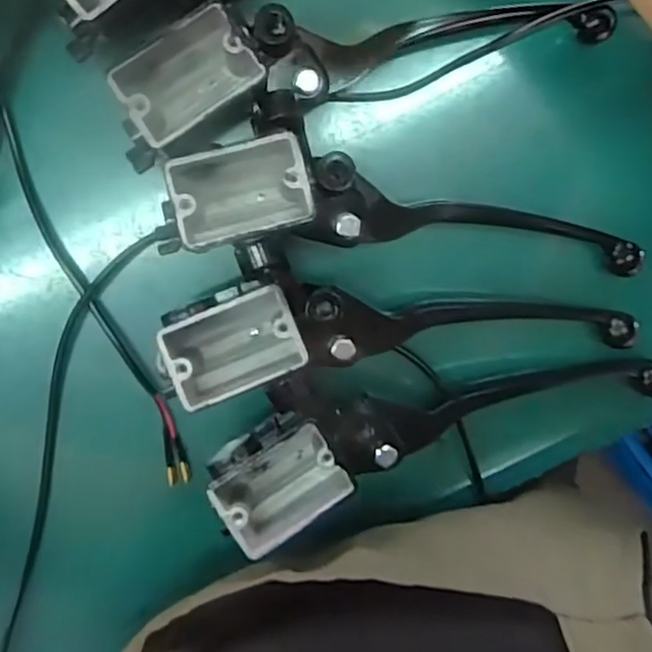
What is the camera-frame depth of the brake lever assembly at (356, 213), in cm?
28.5
